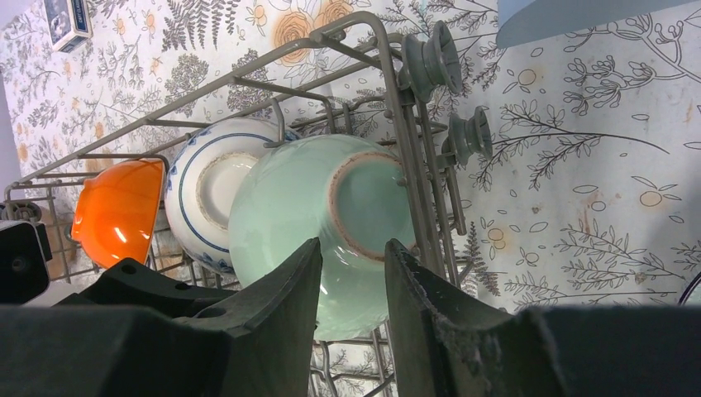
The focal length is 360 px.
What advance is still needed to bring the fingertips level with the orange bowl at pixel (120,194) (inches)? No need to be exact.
Approx. 5 in.

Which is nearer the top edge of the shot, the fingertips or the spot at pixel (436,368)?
The fingertips.

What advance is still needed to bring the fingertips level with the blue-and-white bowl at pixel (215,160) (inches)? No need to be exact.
Approx. 3 in.

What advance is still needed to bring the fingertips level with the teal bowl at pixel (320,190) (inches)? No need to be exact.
Approx. 1 in.

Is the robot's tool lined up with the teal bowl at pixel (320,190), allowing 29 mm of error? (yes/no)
Yes.

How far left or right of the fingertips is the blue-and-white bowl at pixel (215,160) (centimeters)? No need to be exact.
8 cm left.

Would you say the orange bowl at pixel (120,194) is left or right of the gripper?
Left.

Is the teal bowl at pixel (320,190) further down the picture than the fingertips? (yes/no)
No.

